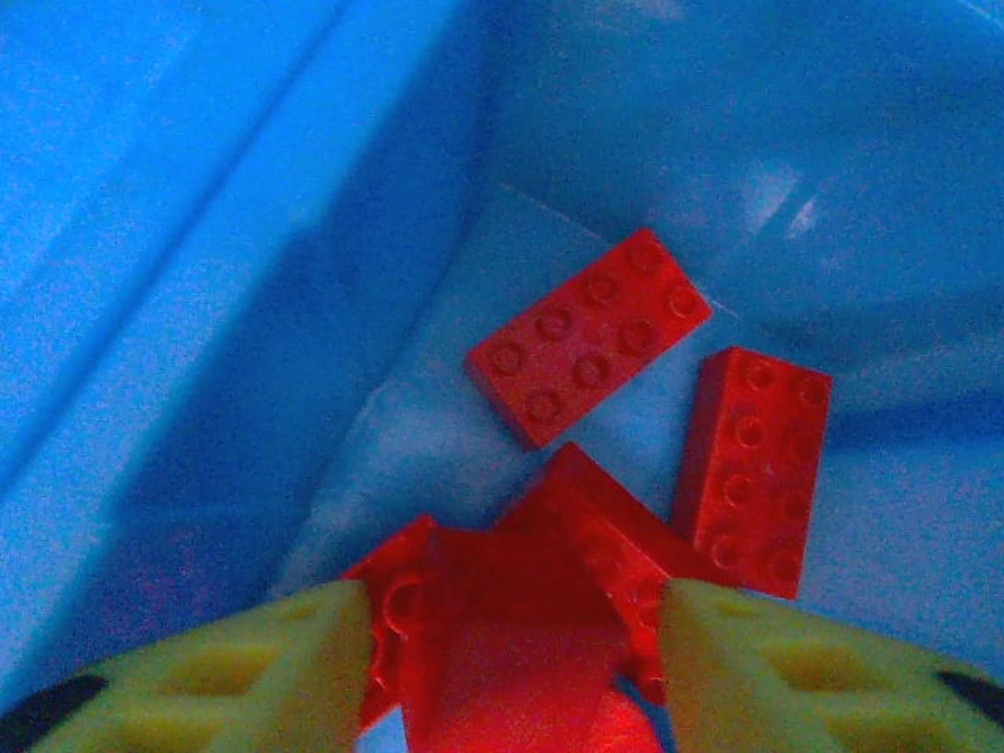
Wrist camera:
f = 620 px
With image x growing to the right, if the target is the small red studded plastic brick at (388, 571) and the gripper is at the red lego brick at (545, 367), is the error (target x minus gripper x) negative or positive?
negative
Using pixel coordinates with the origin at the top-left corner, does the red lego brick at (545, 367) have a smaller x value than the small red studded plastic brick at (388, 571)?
no
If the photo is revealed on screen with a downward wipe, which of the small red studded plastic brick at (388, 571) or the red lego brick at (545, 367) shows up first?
the red lego brick
